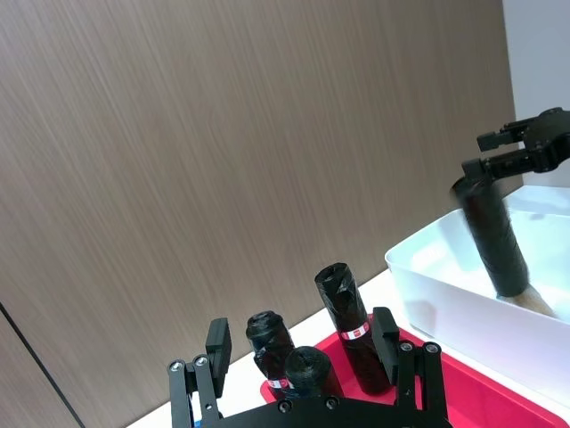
[INFO] pixel (257,257) z-depth (inches): 22.5
[INFO] pixel (43,78) camera range (inches): 16.7
[INFO] camera-to-pixel (99,198) distance (inches): 18.3
[INFO] pixel (101,146) depth value (inches): 18.0
